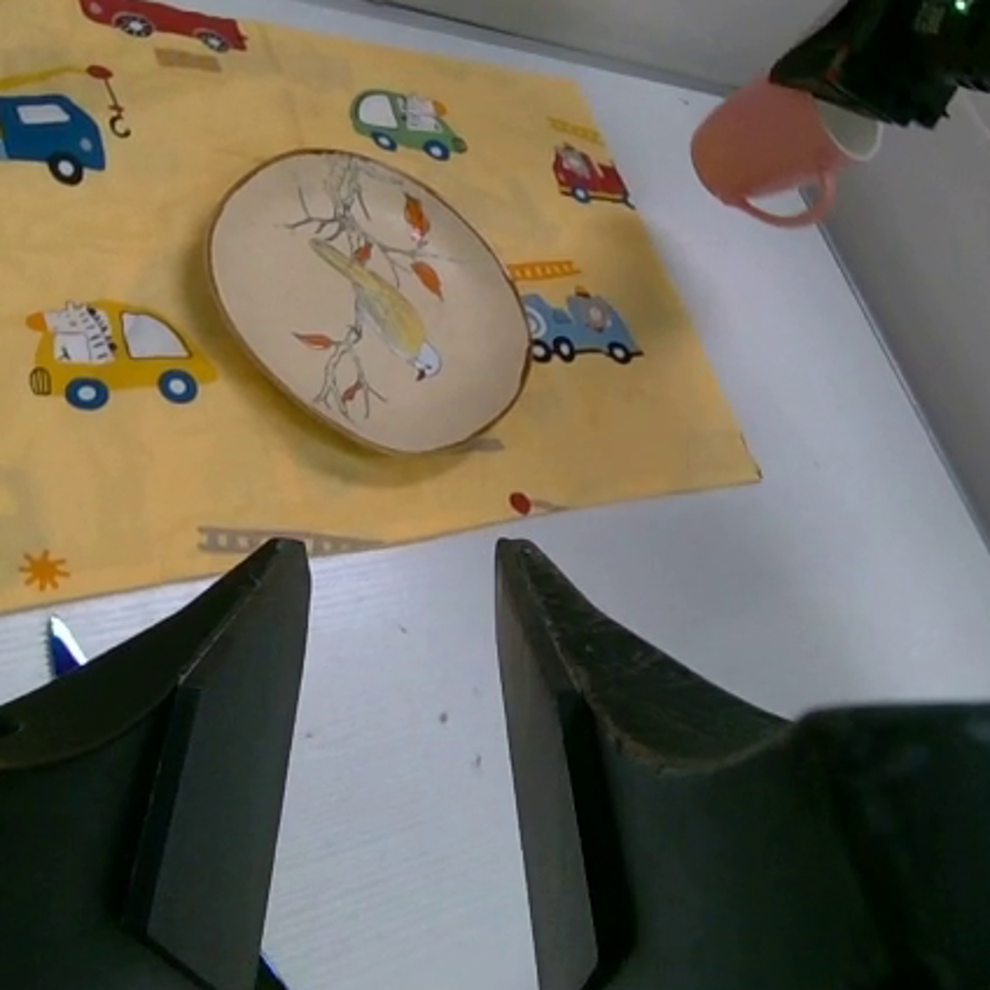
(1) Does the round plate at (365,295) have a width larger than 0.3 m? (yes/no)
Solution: no
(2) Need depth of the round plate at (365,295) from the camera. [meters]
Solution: around 0.525 m
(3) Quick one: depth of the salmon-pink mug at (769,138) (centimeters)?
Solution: around 57.2 cm
